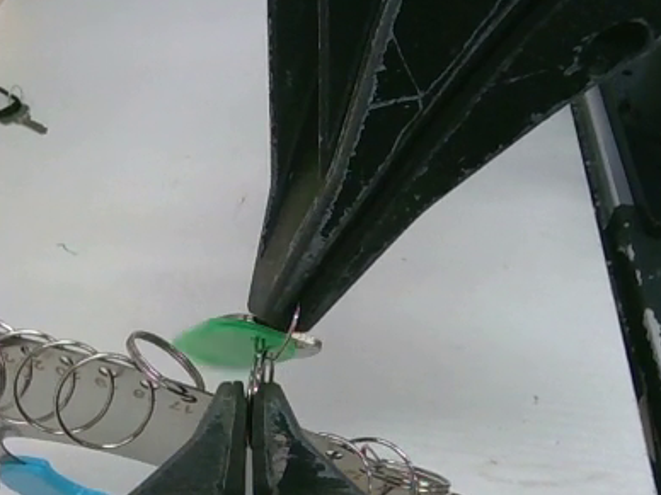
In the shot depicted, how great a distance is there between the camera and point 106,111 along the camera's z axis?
1.605 feet

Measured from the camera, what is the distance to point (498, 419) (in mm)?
304

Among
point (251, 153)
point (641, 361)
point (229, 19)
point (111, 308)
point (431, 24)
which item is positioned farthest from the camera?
point (229, 19)

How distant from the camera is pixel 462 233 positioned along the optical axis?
1.272 ft

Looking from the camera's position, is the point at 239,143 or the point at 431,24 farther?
the point at 239,143

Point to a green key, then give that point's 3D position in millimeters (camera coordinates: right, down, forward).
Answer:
[225,337], at (-23, 20, 142)

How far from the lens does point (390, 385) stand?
1.039 feet

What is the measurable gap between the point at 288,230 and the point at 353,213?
1.6cm

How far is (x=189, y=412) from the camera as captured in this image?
5.63 inches

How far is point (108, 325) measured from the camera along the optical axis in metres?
0.345

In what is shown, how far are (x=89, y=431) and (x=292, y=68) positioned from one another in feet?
0.294

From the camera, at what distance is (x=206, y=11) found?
23.27 inches

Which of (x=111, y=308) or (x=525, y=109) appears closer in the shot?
(x=525, y=109)

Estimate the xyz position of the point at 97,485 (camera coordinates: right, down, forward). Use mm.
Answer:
(-103, 106, 279)

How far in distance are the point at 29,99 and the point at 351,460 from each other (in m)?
0.449

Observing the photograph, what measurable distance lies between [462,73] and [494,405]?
23.6 cm

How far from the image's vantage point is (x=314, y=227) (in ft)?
0.390

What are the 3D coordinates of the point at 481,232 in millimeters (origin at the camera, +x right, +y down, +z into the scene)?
(84, -8, 389)
